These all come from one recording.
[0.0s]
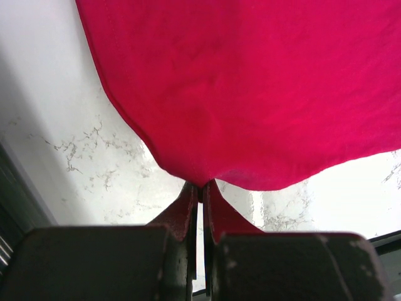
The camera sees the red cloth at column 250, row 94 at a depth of 18.2 cm.
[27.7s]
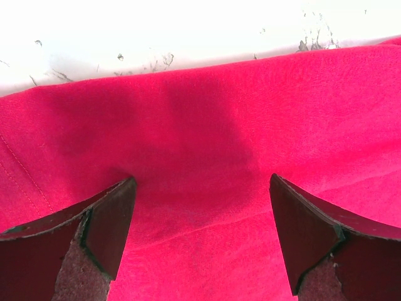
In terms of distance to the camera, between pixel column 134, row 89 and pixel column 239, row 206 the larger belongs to pixel column 239, row 206.
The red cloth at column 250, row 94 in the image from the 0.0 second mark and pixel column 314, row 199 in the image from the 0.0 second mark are 14.1 cm apart.
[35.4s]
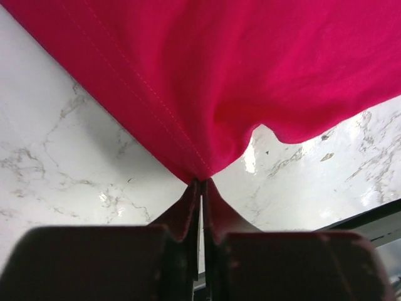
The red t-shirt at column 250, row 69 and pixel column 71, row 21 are 7.7 cm apart.
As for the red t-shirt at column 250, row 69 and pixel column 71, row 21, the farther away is the red t-shirt at column 250, row 69.
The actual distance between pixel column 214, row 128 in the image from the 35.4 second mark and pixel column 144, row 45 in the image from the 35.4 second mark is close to 5.4 cm.
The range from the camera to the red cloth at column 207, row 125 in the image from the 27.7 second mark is 13.9 cm.
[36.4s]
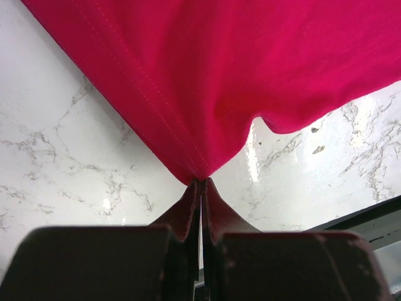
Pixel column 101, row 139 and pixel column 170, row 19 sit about 7.6 cm from each other.
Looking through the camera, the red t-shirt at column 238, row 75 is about 13.6 cm away.
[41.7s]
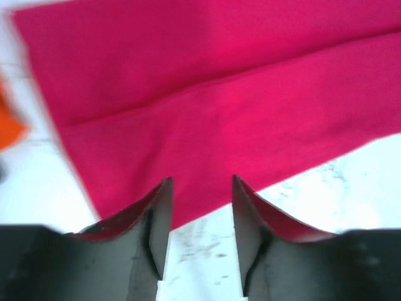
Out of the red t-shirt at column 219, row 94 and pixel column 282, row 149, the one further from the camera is pixel column 282, row 149.
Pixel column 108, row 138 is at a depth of 20.8 cm.
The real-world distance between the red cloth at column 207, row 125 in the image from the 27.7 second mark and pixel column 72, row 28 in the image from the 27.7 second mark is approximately 8.4 cm.
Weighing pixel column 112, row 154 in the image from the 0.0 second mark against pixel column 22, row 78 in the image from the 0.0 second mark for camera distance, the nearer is pixel column 22, row 78 in the image from the 0.0 second mark.
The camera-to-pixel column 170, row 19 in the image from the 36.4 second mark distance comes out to 10.9 cm.
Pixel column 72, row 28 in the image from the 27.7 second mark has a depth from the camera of 12.1 cm.
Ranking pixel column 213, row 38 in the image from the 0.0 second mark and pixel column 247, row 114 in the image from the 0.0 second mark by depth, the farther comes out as pixel column 247, row 114 in the image from the 0.0 second mark.
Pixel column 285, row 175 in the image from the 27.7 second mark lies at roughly 16.2 cm from the camera.
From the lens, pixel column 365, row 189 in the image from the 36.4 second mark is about 26.9 cm away.
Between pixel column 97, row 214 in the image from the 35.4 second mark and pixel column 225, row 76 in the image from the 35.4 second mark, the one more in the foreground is pixel column 225, row 76 in the image from the 35.4 second mark.
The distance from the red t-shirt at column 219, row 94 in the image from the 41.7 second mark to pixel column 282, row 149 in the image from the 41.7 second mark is 9.3 cm.
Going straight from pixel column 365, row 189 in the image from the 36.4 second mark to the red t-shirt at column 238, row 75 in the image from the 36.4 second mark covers 22.4 cm.
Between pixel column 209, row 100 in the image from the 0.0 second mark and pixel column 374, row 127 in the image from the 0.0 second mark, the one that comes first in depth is pixel column 209, row 100 in the image from the 0.0 second mark.
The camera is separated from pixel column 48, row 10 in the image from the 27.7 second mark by 11.7 cm.
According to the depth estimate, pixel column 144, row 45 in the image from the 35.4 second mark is 9.7 cm from the camera.
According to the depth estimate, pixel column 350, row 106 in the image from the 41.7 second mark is 26.7 cm from the camera.
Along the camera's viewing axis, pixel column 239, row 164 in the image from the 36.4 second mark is 18.7 cm out.
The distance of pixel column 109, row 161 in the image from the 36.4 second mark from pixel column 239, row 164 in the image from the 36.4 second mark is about 9.3 cm.
